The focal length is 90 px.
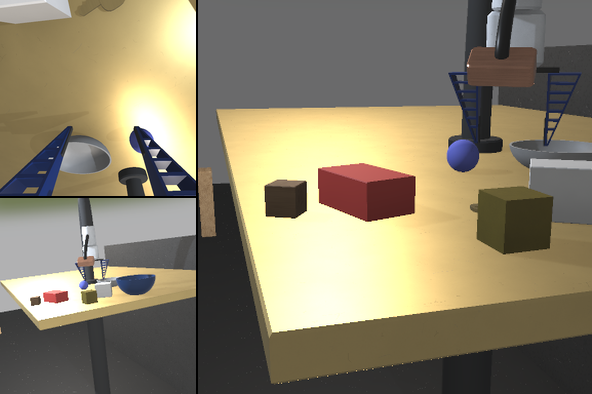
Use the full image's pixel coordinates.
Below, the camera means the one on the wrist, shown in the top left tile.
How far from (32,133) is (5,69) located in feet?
0.44

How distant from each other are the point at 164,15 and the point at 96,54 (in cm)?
8.0

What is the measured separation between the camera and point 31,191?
430 millimetres

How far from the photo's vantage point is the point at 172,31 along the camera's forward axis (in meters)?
0.10

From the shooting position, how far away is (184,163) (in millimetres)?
250

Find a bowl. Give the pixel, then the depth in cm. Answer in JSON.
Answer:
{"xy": [85, 156], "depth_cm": 23.6}

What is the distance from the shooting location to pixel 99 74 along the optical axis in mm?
127

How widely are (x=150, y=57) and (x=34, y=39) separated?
0.14 m

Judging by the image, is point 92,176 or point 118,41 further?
point 92,176

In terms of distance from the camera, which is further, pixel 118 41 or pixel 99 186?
pixel 99 186

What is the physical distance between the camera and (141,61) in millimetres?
114

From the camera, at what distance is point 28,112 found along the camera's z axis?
0.17 m

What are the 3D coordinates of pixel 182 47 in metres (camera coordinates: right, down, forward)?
(0.100, -0.060, 0.101)

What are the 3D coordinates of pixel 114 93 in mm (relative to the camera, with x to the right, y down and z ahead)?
(28, -7, 142)

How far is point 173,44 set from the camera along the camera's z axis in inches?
3.97

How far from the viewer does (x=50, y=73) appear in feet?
0.43

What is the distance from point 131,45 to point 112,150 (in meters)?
0.22
